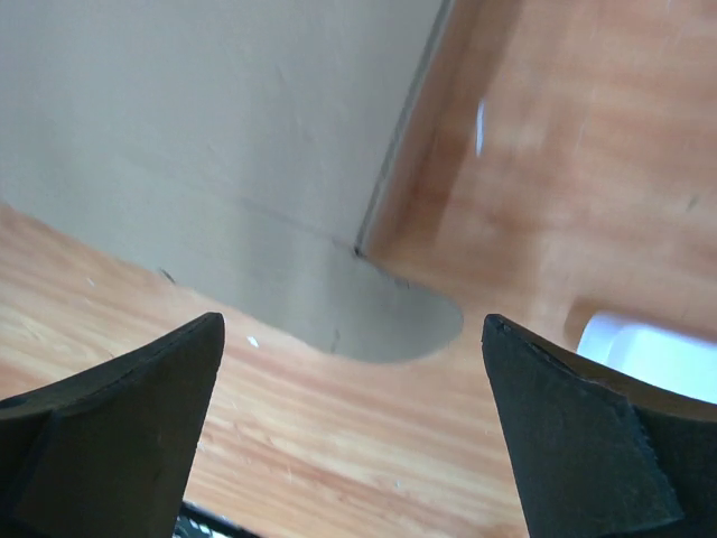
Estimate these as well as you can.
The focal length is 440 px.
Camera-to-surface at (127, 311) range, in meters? 0.307
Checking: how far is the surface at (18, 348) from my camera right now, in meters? 0.341
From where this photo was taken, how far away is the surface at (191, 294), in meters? 0.291
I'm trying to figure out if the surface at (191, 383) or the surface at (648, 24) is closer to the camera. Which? surface at (191, 383)
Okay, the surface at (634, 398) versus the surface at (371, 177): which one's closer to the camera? surface at (634, 398)
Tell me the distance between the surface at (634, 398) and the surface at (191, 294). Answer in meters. 0.267
